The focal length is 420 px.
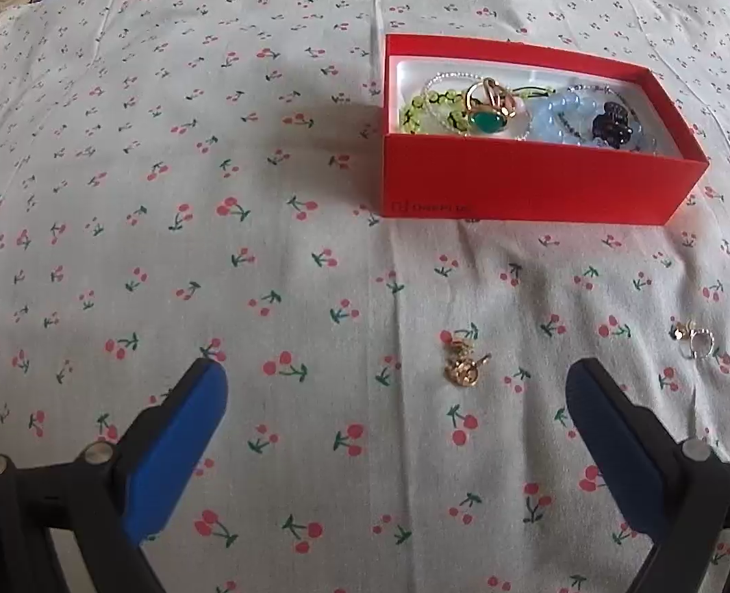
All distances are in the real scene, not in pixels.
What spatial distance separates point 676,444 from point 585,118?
195 mm

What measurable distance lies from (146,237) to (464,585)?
21.5 centimetres

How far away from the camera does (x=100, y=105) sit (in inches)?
10.36

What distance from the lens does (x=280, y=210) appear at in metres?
0.205

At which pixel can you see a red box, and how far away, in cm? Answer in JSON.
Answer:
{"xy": [535, 190], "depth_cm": 18.9}

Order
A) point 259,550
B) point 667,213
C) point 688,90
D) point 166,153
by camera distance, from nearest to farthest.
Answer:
point 259,550
point 667,213
point 166,153
point 688,90

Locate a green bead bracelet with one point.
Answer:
(416, 110)

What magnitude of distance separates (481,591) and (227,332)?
14.9 centimetres

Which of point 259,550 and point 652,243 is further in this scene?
point 652,243

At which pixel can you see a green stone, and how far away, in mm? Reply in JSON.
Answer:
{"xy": [487, 111], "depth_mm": 185}

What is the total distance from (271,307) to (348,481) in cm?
8.1

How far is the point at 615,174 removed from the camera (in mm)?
174

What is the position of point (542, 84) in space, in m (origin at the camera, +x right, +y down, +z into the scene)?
(0.106, -0.125, 0.213)

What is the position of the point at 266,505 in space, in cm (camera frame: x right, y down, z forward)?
(-3.9, 8.1, 14.7)

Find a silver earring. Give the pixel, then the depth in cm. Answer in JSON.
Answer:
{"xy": [694, 338], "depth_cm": 17.1}

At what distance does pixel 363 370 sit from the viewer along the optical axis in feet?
0.567

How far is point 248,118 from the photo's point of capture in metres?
0.238

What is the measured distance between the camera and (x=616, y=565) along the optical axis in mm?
123

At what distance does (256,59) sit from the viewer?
10.49 inches

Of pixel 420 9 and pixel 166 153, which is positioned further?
pixel 420 9

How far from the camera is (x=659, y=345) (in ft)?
0.564
